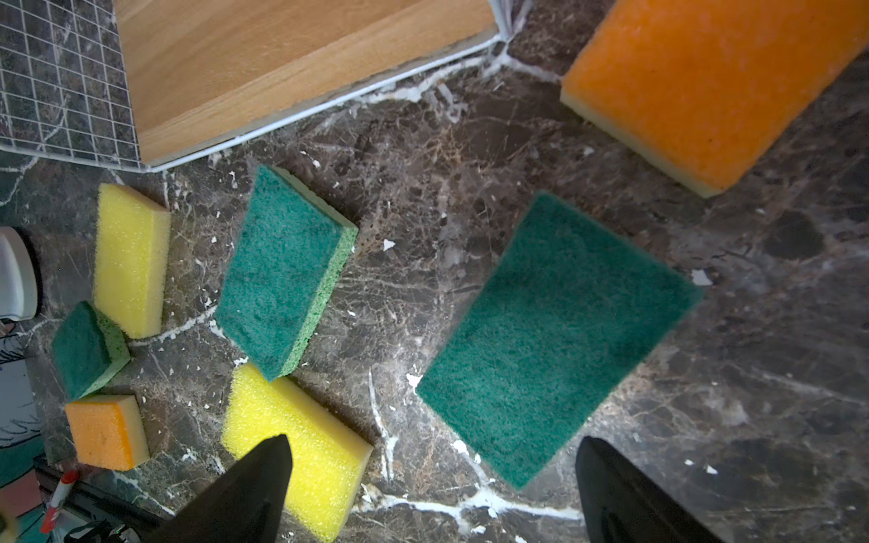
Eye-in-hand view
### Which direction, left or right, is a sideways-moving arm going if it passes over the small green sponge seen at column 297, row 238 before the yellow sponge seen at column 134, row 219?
Left

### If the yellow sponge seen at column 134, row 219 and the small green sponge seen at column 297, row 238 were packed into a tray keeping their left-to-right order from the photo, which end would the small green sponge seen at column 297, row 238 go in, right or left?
Right

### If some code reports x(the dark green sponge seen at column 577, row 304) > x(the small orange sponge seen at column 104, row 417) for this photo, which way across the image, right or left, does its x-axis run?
Right

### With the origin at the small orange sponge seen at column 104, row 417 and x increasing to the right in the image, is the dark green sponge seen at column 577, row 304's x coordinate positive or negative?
Positive

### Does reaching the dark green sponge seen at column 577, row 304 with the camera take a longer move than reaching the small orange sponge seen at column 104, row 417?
No

